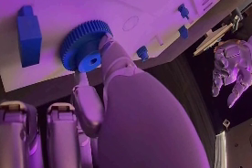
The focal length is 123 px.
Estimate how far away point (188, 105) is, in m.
1.405
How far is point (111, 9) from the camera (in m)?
0.105
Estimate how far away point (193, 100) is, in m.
1.668
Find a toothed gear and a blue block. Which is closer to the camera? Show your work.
Toothed gear: pixel (85, 45), depth ≈ 11.1 cm
Blue block: pixel (29, 34), depth ≈ 5.5 cm
Comparison: 5.5 < 11.1
Closer to the camera: blue block
